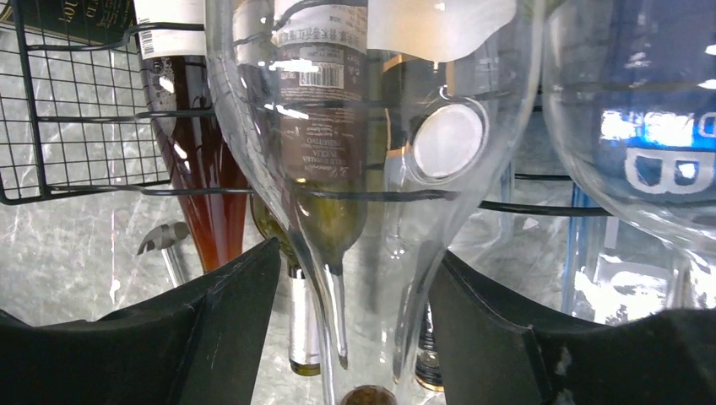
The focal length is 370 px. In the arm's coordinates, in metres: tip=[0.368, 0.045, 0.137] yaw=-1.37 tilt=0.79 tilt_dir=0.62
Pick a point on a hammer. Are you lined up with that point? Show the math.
Hammer: pixel (160, 240)
Spot straight below the gripper: (425, 200)
Error right in the picture: about -0.253 m
Error up in the picture: about -0.052 m
Picture right, in the arm's axes = (cos(yaw), sin(yaw)) = (cos(-1.37), sin(-1.37)) = (0.199, -0.980)
Picture up, in the arm's axes = (-sin(yaw), cos(yaw)) = (0.980, 0.199)
Move = error right * picture right + error up * picture up = -0.253 * (0.199, -0.980) + (-0.052) * (0.980, 0.199) = (-0.101, 0.238) m
Goal = tip + move = (0.368, 0.045) + (-0.101, 0.238) = (0.267, 0.283) m
Length of the move = sqrt((-0.101)^2 + 0.238^2) = 0.259 m
Lined up (within 0.02 m)? 0.259 >= 0.02, so no
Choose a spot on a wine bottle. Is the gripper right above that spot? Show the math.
Wine bottle: pixel (88, 21)
Spot straight below the gripper: (425, 200)
Error right in the picture: about -0.237 m
Error up in the picture: about 0.131 m
Picture right, in the arm's axes = (cos(yaw), sin(yaw)) = (cos(-1.37), sin(-1.37)) = (0.199, -0.980)
Picture up, in the arm's axes = (-sin(yaw), cos(yaw)) = (0.980, 0.199)
Move = error right * picture right + error up * picture up = -0.237 * (0.199, -0.980) + 0.131 * (0.980, 0.199) = (0.081, 0.258) m
Goal = tip + move = (0.368, 0.045) + (0.081, 0.258) = (0.449, 0.303) m
Length of the move = sqrt(0.081^2 + 0.258^2) = 0.270 m
Lined up (within 0.02 m)? 0.270 >= 0.02, so no
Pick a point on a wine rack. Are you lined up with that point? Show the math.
Wine rack: pixel (78, 145)
Spot straight below the gripper: (425, 200)
Error right in the picture: about -0.387 m
Error up in the picture: about 0.039 m
Picture right, in the arm's axes = (cos(yaw), sin(yaw)) = (cos(-1.37), sin(-1.37)) = (0.199, -0.980)
Picture up, in the arm's axes = (-sin(yaw), cos(yaw)) = (0.980, 0.199)
Move = error right * picture right + error up * picture up = -0.387 * (0.199, -0.980) + 0.039 * (0.980, 0.199) = (-0.039, 0.387) m
Goal = tip + move = (0.368, 0.045) + (-0.039, 0.387) = (0.329, 0.432) m
Length of the move = sqrt((-0.039)^2 + 0.387^2) = 0.389 m
Lined up (within 0.02 m)? 0.389 >= 0.02, so no
